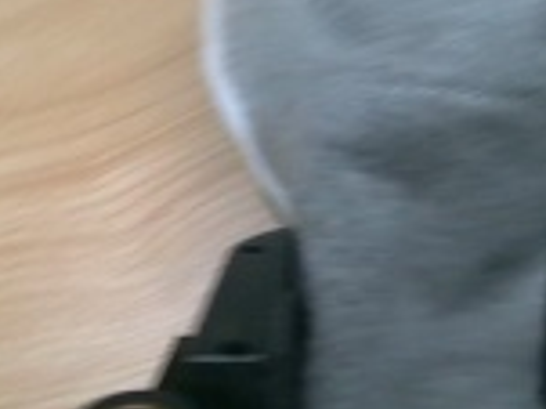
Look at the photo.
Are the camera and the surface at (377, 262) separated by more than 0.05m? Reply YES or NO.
YES
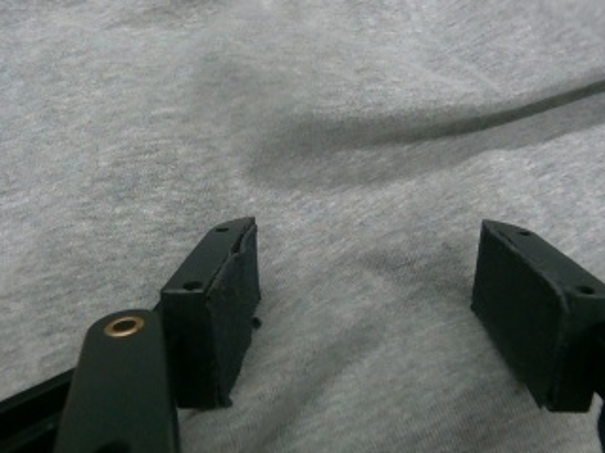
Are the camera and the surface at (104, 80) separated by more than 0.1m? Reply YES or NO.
YES
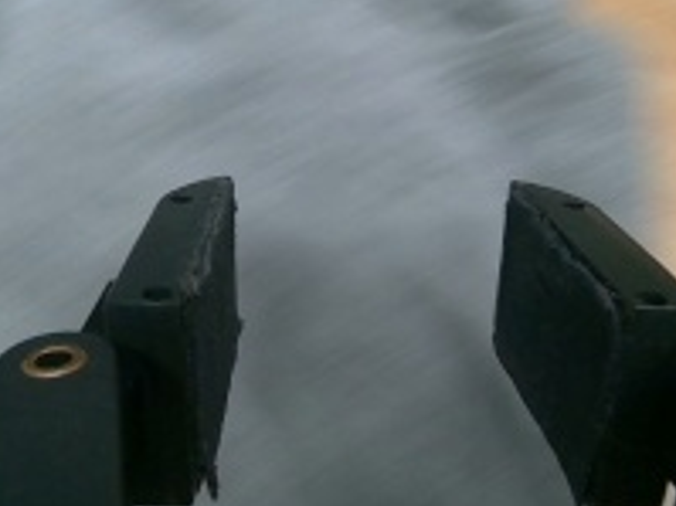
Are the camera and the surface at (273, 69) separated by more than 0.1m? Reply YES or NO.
YES
